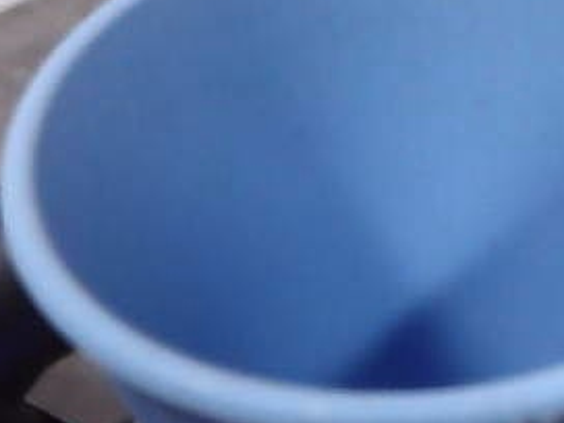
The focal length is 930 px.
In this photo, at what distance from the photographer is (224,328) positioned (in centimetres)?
12.4

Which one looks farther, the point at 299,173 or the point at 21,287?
the point at 21,287

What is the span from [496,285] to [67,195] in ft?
0.23

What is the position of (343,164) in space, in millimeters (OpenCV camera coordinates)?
(8, -6, 129)

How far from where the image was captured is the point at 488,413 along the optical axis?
57 mm

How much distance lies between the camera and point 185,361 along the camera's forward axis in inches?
2.60

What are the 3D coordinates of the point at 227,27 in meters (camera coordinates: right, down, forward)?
(-0.006, -0.021, 0.111)

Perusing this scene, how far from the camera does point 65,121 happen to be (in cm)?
9.3

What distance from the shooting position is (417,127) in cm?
12.6

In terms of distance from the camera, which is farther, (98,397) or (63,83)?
(98,397)

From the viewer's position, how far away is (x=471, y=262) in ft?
0.45

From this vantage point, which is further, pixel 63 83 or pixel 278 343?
pixel 278 343

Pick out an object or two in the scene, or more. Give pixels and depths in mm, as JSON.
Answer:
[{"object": "blue ribbed cup", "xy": [453, 254], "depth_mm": 138}]

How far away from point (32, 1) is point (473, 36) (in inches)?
40.09

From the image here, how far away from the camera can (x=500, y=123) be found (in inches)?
4.81

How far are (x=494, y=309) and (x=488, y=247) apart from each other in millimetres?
12

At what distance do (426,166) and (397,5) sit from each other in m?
0.02

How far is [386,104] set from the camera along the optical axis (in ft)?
0.41
